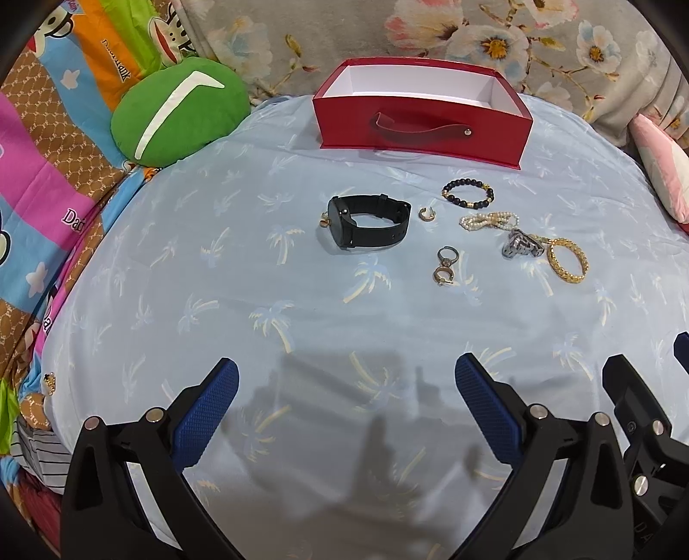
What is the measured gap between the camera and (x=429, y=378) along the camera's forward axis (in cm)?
17.7

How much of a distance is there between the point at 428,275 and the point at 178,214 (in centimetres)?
36.2

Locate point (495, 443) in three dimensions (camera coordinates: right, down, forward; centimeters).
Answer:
(5.1, 5.5, 6.6)

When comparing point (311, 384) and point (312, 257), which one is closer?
point (311, 384)

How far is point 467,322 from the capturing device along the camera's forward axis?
198mm

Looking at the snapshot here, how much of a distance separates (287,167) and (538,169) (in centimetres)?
40.8

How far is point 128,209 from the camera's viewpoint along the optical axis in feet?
1.30

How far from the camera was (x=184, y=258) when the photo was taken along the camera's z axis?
281 mm

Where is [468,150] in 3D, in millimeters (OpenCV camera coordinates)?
(186, -193, 334)

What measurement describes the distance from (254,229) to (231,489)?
26.3 centimetres

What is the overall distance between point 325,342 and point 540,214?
0.983ft

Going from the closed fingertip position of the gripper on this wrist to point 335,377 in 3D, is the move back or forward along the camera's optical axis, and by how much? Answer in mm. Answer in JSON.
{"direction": "forward", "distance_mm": 56}

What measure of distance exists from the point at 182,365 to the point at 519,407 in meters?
0.25

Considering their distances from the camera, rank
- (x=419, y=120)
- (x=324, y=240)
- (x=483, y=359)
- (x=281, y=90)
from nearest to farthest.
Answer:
(x=483, y=359), (x=324, y=240), (x=419, y=120), (x=281, y=90)

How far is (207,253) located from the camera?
279 mm

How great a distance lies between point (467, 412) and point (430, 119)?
1.158 ft

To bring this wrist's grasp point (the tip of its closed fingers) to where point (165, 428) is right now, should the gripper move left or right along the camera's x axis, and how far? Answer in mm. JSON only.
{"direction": "left", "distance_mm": 55}

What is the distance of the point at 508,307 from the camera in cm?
20.0

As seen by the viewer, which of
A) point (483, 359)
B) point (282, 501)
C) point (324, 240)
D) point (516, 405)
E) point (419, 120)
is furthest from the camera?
point (419, 120)

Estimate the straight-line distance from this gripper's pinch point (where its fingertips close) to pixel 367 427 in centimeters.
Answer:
7.6

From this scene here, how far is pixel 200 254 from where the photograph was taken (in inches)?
11.06

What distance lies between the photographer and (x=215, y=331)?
219 mm

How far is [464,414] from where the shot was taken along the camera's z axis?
15.7cm

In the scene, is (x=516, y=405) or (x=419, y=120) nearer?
(x=516, y=405)

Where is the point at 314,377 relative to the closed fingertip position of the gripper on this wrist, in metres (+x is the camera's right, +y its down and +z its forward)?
(-0.022, 0.038, 0.058)

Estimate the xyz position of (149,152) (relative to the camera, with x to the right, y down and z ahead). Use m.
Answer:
(-0.439, -0.285, 0.426)

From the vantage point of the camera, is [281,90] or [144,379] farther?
[281,90]
